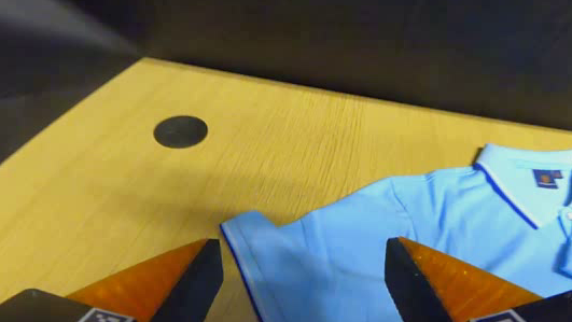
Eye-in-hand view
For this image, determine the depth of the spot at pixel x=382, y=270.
213 millimeters
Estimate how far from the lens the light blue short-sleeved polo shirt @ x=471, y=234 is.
246 millimeters
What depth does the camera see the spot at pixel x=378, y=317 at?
185 millimeters
